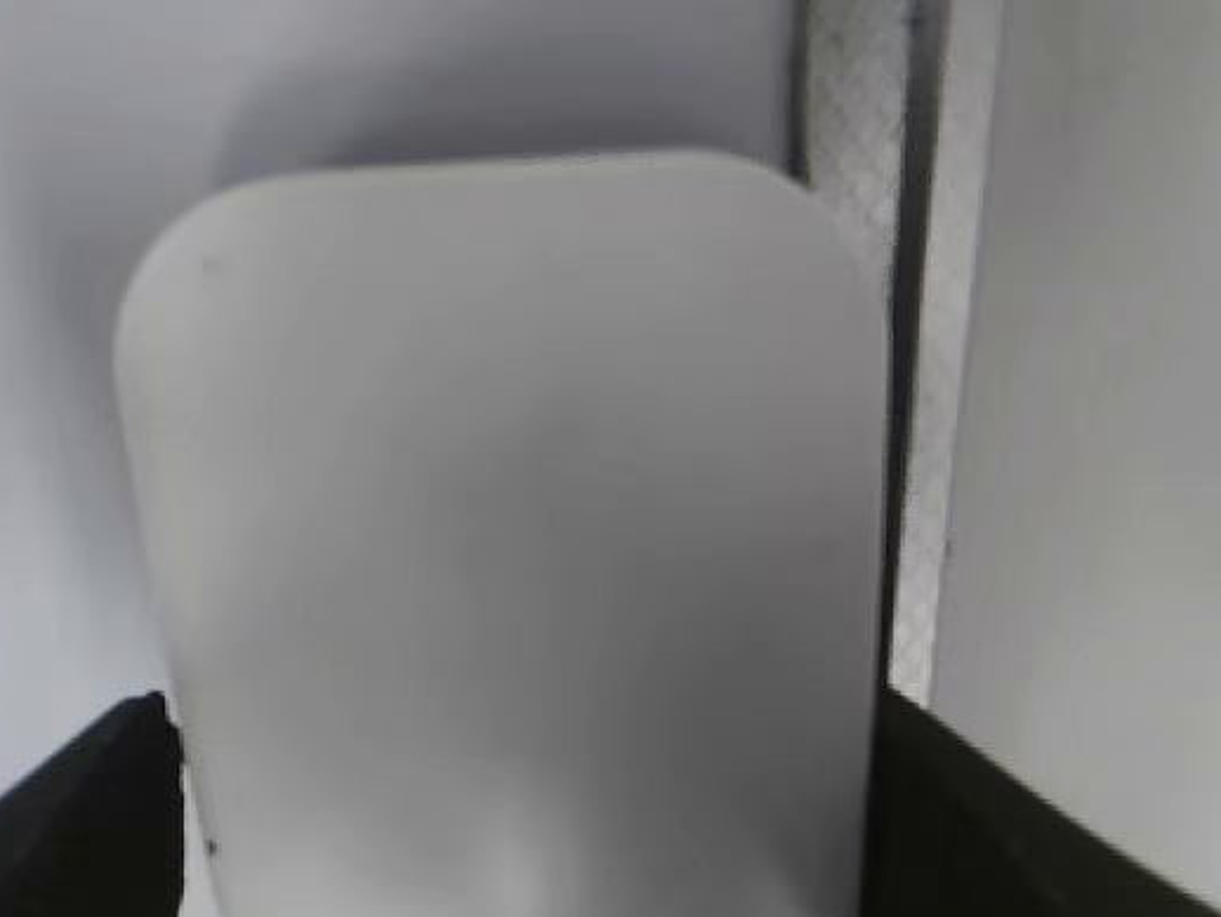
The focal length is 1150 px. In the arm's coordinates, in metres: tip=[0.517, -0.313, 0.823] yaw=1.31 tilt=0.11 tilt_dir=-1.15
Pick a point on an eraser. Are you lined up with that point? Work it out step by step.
Eraser: at (505, 611)
Spot straight below the gripper: (498, 765)
Error right in the image ≈ 0.002 m
Error up in the image ≈ 0.028 m
Image right, in the arm's axes = (cos(yaw), sin(yaw)) = (cos(1.31), sin(1.31)) = (0.258, 0.966)
Image up, in the arm's axes = (-sin(yaw), cos(yaw)) = (-0.966, 0.258)
Move = error right × image right + error up × image up = 0.002 × (0.258, 0.966) + 0.028 × (-0.966, 0.258) = (-0.027, 0.009) m
Target = tip + move = (0.517, -0.313) + (-0.027, 0.009) = (0.490, -0.304) m
Distance to move = √((-0.027)² + 0.009²) = 0.028 m
Lined up (within 0.02 m)? 0.028 ≥ 0.02, so no
